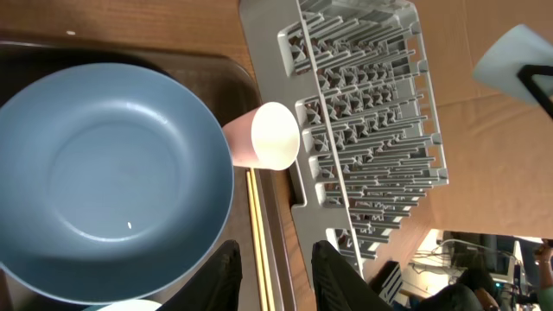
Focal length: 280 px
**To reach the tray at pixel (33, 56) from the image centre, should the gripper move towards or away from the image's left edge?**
Towards

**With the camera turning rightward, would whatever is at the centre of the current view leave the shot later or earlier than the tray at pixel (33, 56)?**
Later

